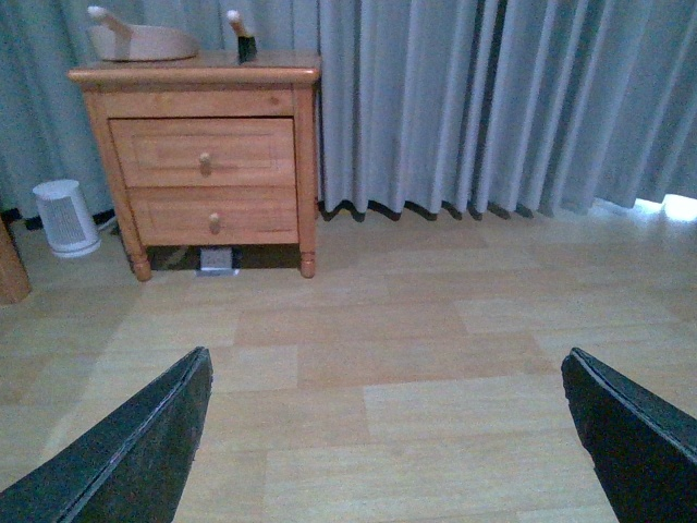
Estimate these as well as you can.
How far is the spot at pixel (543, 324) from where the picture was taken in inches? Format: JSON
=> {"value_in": 40}
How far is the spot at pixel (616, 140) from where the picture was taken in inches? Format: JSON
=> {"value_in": 51}
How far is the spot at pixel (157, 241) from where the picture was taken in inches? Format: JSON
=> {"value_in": 42}
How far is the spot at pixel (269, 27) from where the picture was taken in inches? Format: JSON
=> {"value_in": 42}
